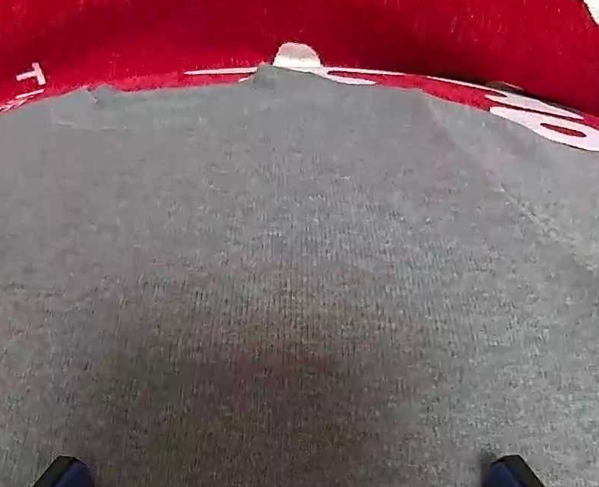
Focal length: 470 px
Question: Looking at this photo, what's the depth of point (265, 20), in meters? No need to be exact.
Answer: 0.35 m.

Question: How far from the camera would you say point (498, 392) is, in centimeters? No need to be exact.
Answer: 12 cm.

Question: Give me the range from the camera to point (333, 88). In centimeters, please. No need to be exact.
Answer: 29 cm.

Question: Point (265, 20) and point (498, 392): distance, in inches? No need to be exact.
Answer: 13 in.

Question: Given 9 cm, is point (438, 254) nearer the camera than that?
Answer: No.

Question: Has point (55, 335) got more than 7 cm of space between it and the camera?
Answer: Yes.

